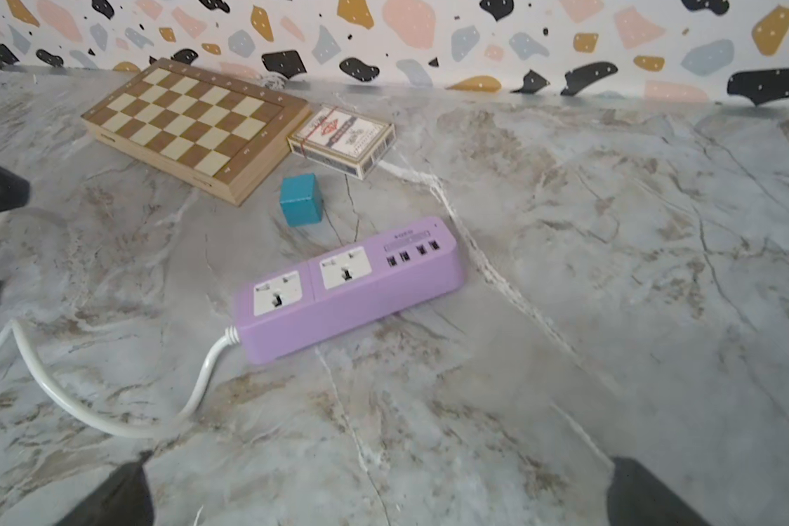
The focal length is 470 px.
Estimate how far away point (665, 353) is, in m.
0.293
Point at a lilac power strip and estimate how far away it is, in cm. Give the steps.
Location: (368, 279)
Endpoints: (238, 330), (457, 245)
Span in pixels = sqrt((457 - 238)^2 + (330 - 245)^2) = 235 px
Real span ≈ 15.3 cm
Distance from the camera = focal length * real span / span in pixels = 470 * 15.3 / 235 = 30.6 cm
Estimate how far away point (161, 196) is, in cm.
46.3
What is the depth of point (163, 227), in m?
0.435
